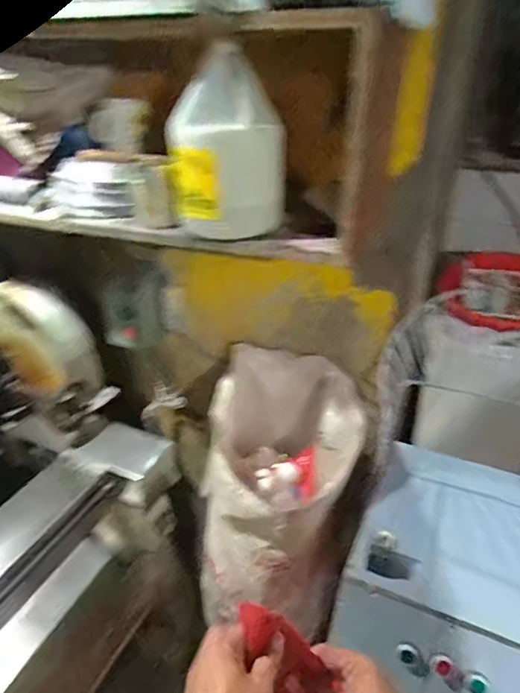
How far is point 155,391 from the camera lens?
127.5 centimetres

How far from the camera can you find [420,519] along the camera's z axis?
925 mm

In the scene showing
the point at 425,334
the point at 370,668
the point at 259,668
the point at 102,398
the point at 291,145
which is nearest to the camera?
the point at 259,668

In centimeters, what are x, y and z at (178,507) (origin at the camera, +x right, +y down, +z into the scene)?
(-19.0, 37.5, 116.2)

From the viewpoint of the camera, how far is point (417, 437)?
6.696ft

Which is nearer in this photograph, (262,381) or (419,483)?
(419,483)

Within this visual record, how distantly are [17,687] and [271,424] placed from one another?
0.703 meters

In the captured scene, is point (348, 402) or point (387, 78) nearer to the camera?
point (387, 78)

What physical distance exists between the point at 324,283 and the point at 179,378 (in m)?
0.470

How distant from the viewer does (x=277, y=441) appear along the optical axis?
1152 millimetres

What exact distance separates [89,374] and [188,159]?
2.057ft

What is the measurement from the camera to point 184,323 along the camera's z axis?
1173 millimetres

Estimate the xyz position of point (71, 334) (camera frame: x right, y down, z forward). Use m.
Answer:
(-0.430, -0.028, 1.138)

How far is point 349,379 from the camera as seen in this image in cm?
102.5

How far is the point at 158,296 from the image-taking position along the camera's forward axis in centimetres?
115.9

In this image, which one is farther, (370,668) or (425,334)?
(425,334)

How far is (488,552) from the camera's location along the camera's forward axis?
34.34 inches

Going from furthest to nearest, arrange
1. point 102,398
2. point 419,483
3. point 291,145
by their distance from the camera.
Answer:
1. point 102,398
2. point 419,483
3. point 291,145

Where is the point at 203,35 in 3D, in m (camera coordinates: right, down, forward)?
(-0.080, -0.440, 0.707)

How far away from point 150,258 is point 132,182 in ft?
1.020

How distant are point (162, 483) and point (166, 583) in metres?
0.250

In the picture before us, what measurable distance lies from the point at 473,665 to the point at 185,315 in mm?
839

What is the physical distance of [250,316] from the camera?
1.114 m
